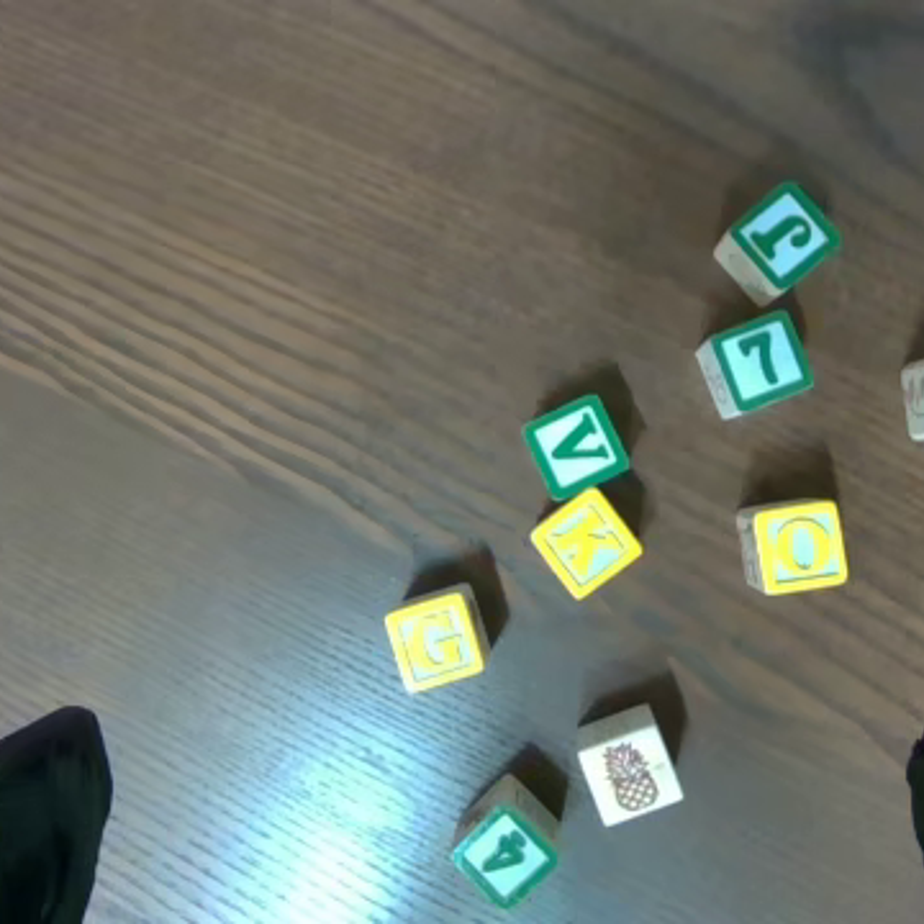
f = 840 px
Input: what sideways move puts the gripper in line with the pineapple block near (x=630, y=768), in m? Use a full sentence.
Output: The arm's lateral step to align the jaws with the pineapple block near (x=630, y=768) is 0.046 metres right.
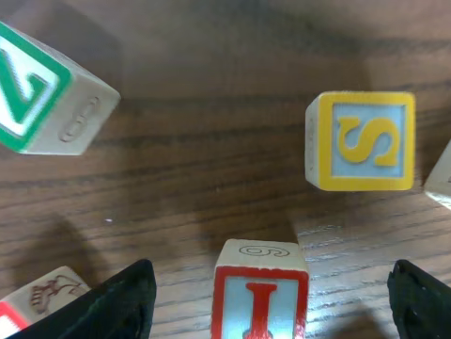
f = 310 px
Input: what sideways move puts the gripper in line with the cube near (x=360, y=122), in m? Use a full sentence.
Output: The arm's lateral step to align the jaws with the cube near (x=360, y=122) is 0.028 metres right.
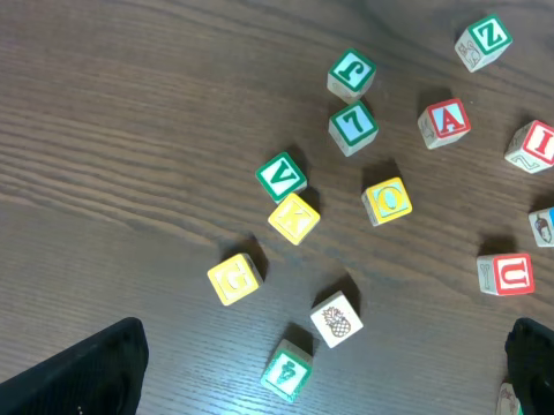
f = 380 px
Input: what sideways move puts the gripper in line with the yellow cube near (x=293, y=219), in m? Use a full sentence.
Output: The arm's lateral step to align the jaws with the yellow cube near (x=293, y=219) is 0.023 metres left.
